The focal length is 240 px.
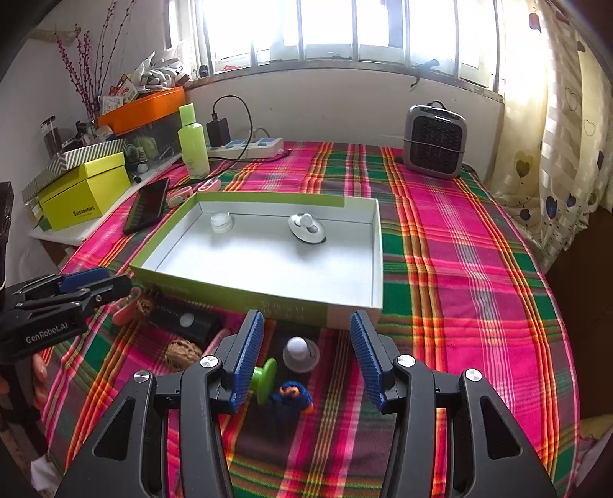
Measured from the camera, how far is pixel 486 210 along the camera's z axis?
301mm

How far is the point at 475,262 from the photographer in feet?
0.728

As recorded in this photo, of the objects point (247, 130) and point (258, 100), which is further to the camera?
point (247, 130)

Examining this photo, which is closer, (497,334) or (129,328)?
(497,334)

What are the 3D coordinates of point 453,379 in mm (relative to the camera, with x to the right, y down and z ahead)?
(56, 46, 66)

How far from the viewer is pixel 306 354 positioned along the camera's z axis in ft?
0.482

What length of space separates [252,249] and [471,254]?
0.257 meters

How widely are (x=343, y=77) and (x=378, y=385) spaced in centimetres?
64.8

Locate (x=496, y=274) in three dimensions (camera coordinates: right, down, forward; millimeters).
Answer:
(221, 20, 205)

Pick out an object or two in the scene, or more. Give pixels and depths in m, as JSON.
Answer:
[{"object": "grey heater", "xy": [435, 141], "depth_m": 0.335}, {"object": "green-sided shallow box", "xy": [268, 297], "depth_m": 0.166}, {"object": "blue knit toy", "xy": [291, 402], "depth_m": 0.123}, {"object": "green spool", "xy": [264, 377], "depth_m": 0.128}, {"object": "black box", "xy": [184, 320], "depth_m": 0.168}, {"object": "white ball", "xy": [301, 353], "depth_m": 0.142}]

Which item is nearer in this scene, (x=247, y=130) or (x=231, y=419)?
(x=231, y=419)

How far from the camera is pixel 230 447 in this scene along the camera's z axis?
0.115 meters

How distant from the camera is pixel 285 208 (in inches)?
11.21

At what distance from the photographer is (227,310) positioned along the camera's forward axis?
19.6 cm

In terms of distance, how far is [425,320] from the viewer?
0.179 m

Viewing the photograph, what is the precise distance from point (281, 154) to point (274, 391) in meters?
0.465

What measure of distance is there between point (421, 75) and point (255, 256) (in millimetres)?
604

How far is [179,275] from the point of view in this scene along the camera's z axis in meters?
0.231
